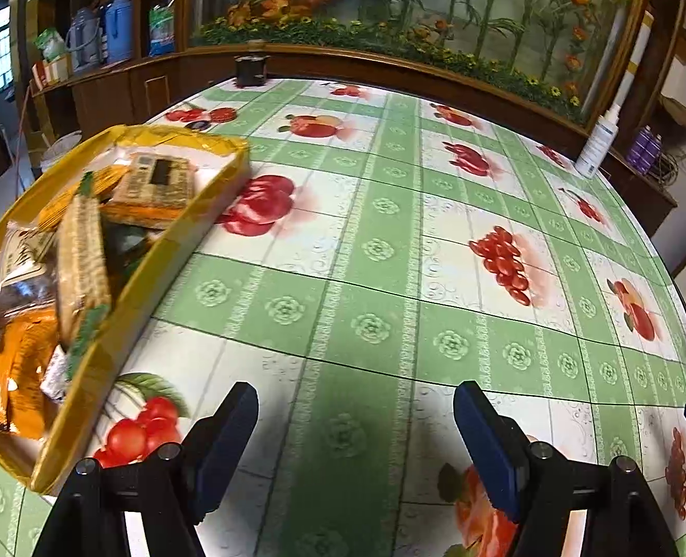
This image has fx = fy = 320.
For this photo, is the table near column 422, row 282 or the yellow tray near column 162, row 267 closer to the camera?
the yellow tray
Quick one: depth of the flat brown packet near column 155, row 183? Roughly is fine.
19 centimeters
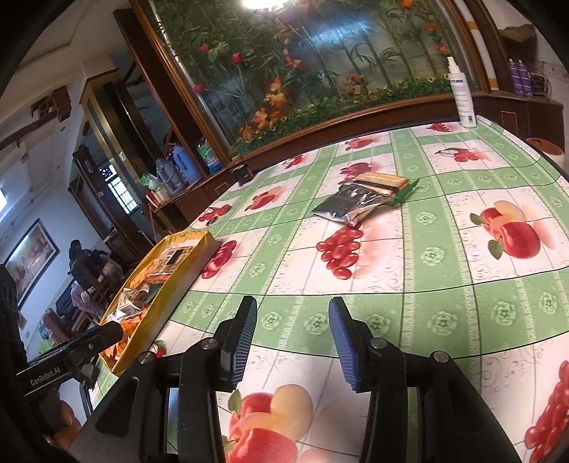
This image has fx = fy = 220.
For this photo, is the spot at column 206, row 178 or the silver snack packet near column 350, row 208 closer to the camera?
the silver snack packet near column 350, row 208
Quick one: depth of the spot at column 359, row 206? Roughly is fine.
23 centimeters
